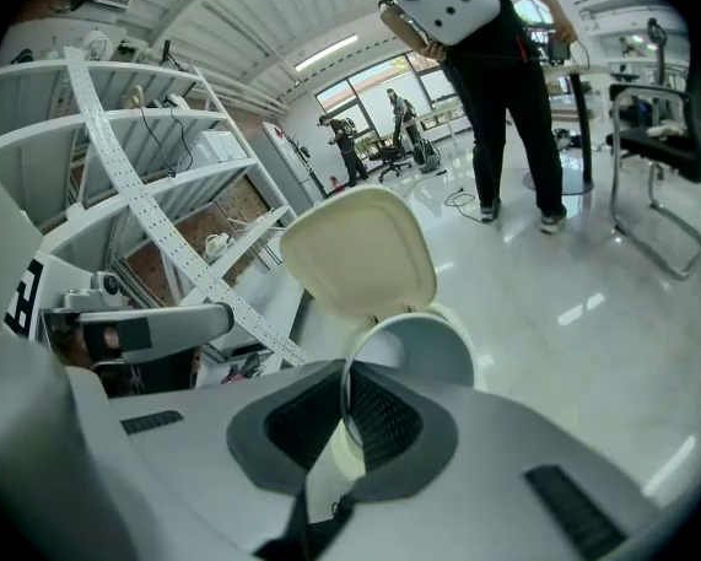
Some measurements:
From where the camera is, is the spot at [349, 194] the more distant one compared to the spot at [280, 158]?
nope
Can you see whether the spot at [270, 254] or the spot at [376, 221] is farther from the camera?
the spot at [270, 254]
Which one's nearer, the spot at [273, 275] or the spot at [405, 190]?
the spot at [273, 275]
